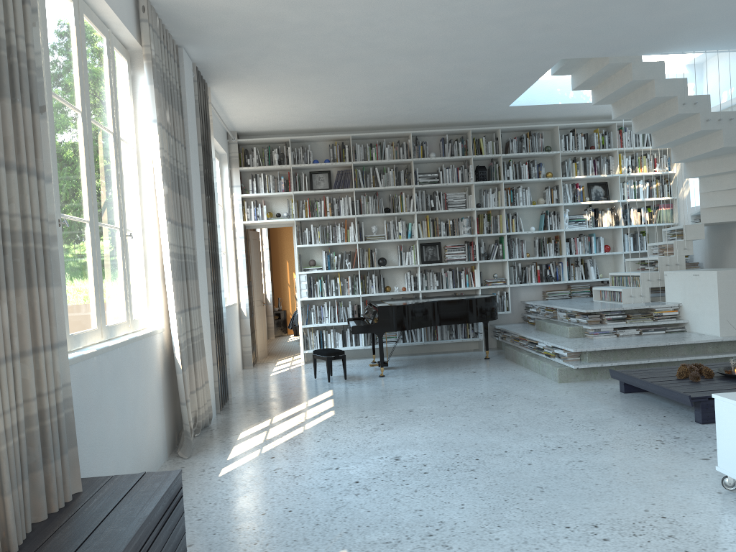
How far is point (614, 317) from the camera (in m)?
7.131
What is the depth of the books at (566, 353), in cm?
661.1
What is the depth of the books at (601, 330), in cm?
702.4
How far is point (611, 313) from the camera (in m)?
7.168
